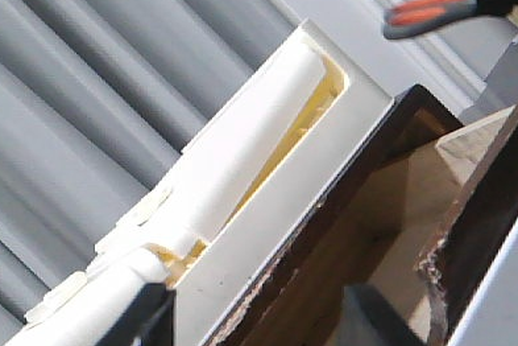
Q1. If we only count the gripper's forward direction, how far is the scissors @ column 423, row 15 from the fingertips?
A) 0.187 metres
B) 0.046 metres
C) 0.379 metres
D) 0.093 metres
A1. C

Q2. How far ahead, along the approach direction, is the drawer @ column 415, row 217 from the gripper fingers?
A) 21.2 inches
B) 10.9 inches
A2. B

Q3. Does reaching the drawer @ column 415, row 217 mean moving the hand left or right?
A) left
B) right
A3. B

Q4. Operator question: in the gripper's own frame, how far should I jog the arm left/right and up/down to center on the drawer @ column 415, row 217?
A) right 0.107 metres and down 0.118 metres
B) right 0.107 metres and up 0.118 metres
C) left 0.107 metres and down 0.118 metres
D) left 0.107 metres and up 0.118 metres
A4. A

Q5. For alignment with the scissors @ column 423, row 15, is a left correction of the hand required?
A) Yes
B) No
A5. B

